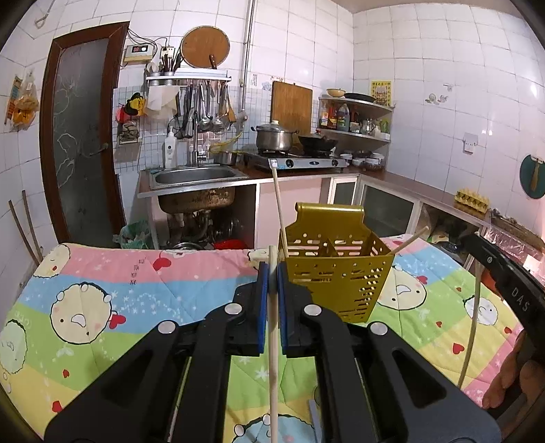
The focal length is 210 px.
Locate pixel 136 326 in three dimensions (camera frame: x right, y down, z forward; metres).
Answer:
(-0.199, 0.156, 0.240)

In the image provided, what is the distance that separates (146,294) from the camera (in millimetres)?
303

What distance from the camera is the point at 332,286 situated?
258 millimetres

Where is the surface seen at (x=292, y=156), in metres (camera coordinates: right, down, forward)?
(0.136, -0.439, 1.388)

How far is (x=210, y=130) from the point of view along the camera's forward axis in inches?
52.27

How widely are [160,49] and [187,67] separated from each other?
0.254 meters

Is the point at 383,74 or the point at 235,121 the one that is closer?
the point at 235,121

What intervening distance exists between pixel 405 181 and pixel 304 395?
5.923 feet

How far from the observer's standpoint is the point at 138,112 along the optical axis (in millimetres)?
940

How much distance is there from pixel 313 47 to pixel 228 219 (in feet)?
5.875

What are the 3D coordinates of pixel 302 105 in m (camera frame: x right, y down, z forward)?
(0.263, -1.023, 1.688)

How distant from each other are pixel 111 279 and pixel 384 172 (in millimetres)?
2095

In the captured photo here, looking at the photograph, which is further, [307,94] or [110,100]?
[307,94]

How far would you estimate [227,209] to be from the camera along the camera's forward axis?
1473 mm

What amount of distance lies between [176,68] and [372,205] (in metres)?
1.734

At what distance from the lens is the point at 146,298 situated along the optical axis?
0.296 meters

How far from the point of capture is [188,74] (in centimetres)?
108.0

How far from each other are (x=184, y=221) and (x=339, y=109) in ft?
5.563

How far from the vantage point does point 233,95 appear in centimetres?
136.0

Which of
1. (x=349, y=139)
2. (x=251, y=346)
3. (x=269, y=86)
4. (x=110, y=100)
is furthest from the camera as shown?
(x=349, y=139)

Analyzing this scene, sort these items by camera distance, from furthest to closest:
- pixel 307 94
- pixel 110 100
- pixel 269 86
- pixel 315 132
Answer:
pixel 315 132 → pixel 307 94 → pixel 269 86 → pixel 110 100

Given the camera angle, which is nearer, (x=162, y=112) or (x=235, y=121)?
(x=162, y=112)

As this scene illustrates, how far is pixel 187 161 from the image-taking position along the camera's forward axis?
1374 mm
